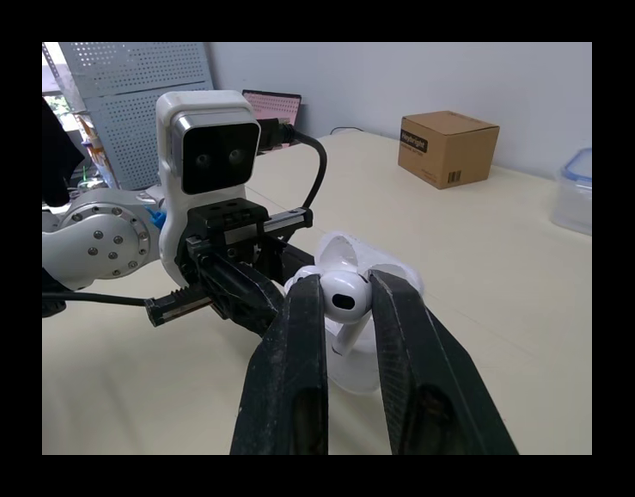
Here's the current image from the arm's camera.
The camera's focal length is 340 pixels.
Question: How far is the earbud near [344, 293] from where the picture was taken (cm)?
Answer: The earbud near [344, 293] has a depth from the camera of 9.4 centimeters.

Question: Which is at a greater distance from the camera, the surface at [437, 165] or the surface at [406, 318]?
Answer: Checking the surface at [437, 165] against the surface at [406, 318], the farther from the camera turns out to be the surface at [437, 165].

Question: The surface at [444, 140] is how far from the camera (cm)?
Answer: In this image, the depth of the surface at [444, 140] is roughly 53.4 centimeters.

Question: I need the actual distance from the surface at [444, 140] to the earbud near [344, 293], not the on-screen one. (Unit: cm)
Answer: Going straight from the surface at [444, 140] to the earbud near [344, 293] covers 51.7 centimeters.

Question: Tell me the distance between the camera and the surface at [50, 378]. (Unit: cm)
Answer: The camera is separated from the surface at [50, 378] by 30.2 centimeters.

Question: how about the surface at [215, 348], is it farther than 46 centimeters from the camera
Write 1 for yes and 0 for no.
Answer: 0

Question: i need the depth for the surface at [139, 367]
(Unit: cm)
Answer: As far as I can tell, the surface at [139, 367] is 30.4 centimeters from the camera.

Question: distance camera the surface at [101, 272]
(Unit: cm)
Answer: The surface at [101, 272] is at a depth of 22.8 centimeters.

